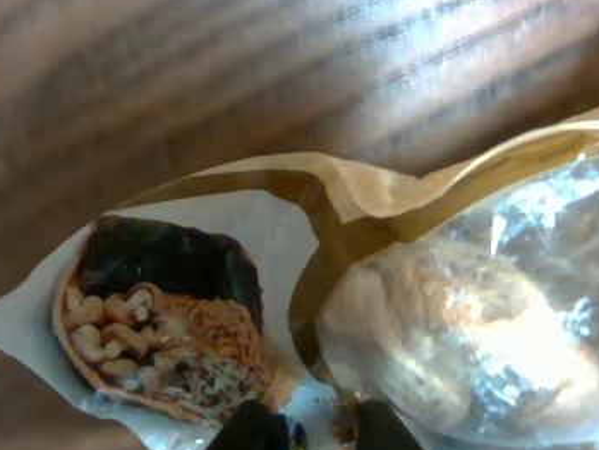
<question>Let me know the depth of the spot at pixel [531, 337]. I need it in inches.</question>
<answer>3.5</answer>
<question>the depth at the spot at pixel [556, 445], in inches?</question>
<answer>3.6</answer>
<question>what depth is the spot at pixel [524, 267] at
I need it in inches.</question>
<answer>3.5</answer>
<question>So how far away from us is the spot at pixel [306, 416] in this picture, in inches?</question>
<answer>3.5</answer>
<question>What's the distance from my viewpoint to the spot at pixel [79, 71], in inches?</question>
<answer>3.4</answer>
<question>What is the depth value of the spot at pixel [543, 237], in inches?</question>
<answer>3.5</answer>
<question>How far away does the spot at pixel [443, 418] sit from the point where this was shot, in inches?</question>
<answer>3.5</answer>
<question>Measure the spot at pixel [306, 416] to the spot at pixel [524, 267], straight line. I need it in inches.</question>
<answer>1.7</answer>
